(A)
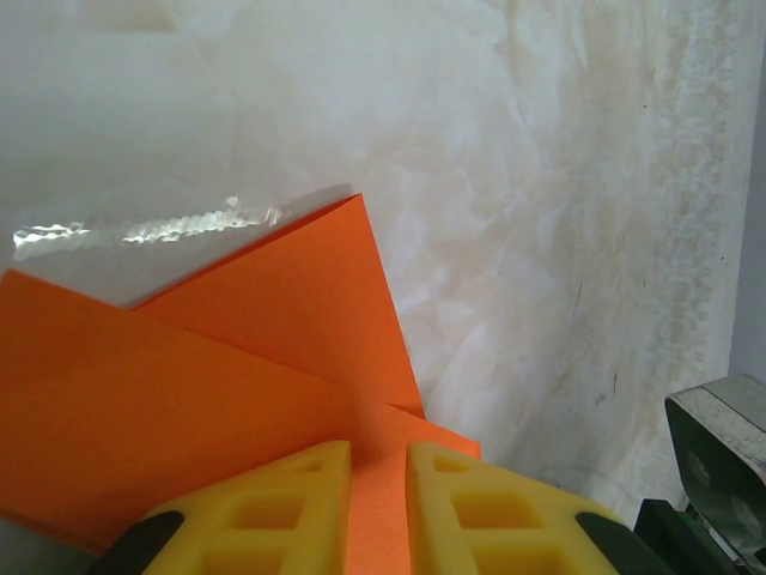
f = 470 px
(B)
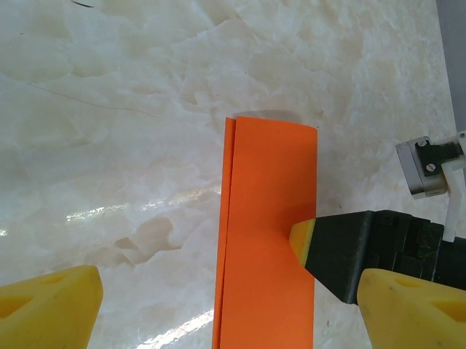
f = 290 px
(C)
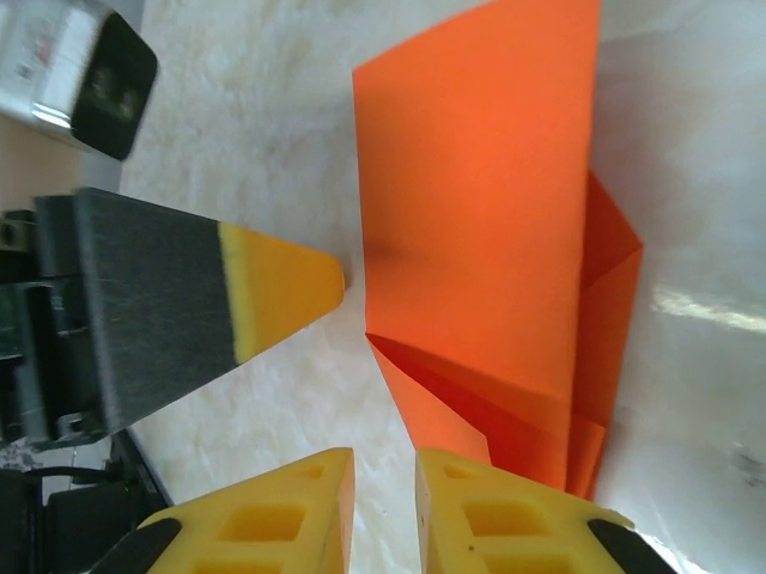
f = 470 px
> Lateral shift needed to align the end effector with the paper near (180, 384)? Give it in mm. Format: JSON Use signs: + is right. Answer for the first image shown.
{"right_mm": -28}
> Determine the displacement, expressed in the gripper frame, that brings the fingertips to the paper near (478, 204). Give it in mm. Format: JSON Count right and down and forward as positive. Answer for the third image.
{"right_mm": 28, "down_mm": -35, "forward_mm": 68}
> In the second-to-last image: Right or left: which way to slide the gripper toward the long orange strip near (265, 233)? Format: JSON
{"value": "right"}
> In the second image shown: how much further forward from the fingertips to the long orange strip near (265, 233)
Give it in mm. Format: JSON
{"value_mm": 133}
